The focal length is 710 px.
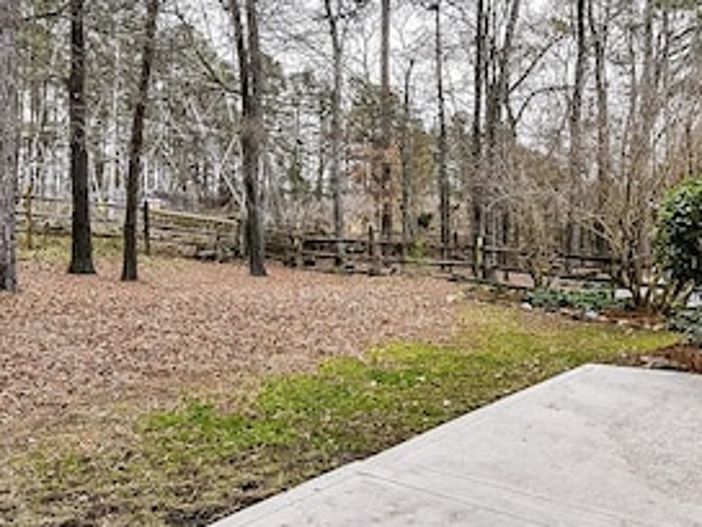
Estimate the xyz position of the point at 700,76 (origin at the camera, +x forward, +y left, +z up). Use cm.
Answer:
(1022, -535, 286)

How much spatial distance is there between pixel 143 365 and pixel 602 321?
5593mm

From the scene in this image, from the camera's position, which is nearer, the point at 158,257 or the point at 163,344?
the point at 163,344

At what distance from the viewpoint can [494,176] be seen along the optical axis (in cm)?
1275

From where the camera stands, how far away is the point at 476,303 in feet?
34.4

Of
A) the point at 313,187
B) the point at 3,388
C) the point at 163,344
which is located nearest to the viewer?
the point at 3,388

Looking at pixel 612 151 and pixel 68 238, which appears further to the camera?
pixel 68 238

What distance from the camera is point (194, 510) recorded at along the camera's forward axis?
10.5 feet

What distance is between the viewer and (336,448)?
3.96 meters

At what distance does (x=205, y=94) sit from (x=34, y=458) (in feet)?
35.3

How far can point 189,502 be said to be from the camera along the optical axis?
3.29 metres

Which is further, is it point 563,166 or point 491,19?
point 491,19

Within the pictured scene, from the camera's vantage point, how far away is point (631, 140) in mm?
9261

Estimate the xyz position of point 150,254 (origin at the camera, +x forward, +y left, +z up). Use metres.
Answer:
(15.83, 4.26, 0.27)

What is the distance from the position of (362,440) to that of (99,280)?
827 centimetres

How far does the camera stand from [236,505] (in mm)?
3241

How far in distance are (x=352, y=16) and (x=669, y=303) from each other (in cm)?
1008

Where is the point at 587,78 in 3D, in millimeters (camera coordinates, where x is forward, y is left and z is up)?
(15181, -5304, 4149)

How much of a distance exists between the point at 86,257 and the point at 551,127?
7.93 m

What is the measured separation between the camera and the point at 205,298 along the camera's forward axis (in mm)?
9925

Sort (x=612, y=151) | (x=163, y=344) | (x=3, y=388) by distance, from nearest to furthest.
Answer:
(x=3, y=388)
(x=163, y=344)
(x=612, y=151)

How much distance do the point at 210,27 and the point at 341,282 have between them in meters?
5.60

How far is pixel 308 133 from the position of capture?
19.5m
